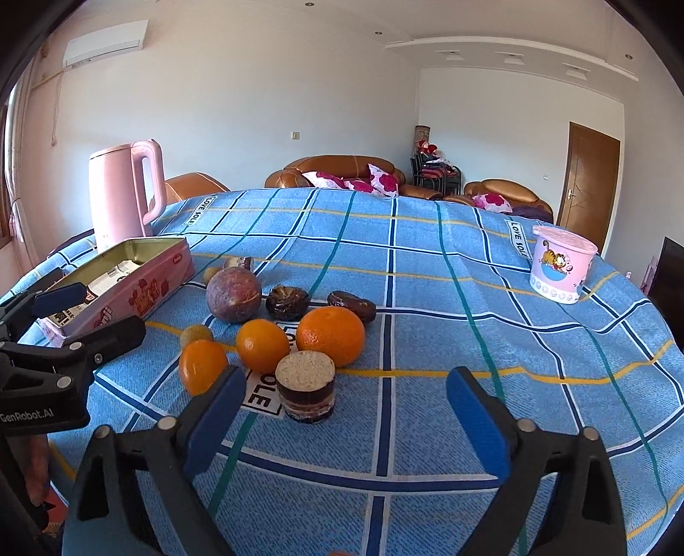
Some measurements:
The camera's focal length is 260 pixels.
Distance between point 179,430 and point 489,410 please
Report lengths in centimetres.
9.7 cm or so.

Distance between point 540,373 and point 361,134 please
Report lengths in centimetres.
372.3 cm or so.

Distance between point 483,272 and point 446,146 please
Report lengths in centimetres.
442.4 cm or so.

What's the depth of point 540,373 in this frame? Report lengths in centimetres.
15.9 cm or so.

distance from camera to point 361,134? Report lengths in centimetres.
Looks like 312.1 cm.

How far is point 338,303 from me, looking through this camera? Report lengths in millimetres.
Point 338,303 sits about 210 mm away.

